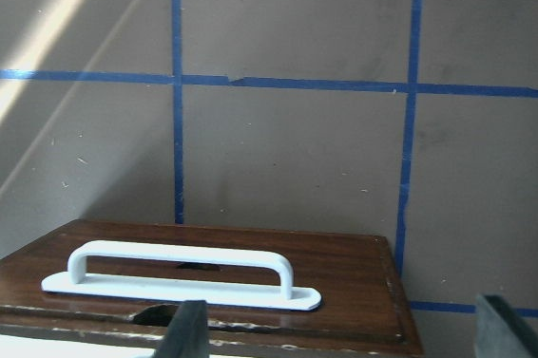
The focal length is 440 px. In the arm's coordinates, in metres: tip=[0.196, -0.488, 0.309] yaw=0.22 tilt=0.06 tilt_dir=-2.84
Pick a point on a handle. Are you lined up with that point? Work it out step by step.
Handle: at (250, 258)
Where the gripper would land: (336, 170)
Offset right in the image ≈ -0.065 m
Offset up in the image ≈ -0.042 m
Image right, in the arm's axes = (cos(yaw), sin(yaw)) = (cos(0.22), sin(0.22)) = (0.976, 0.218)
Image up, in the arm's axes = (-sin(yaw), cos(yaw)) = (-0.218, 0.976)
Move = offset right × image right + offset up × image up = -0.065 × (0.976, 0.218) + (-0.042) × (-0.218, 0.976) = (-0.054, -0.055) m
Target = tip + move = (0.196, -0.488) + (-0.054, -0.055) = (0.142, -0.543) m
Length of the move = √((-0.054)² + (-0.055)²) = 0.077 m
Lined up (within 0.02 m)? 0.077 ≥ 0.02, so no
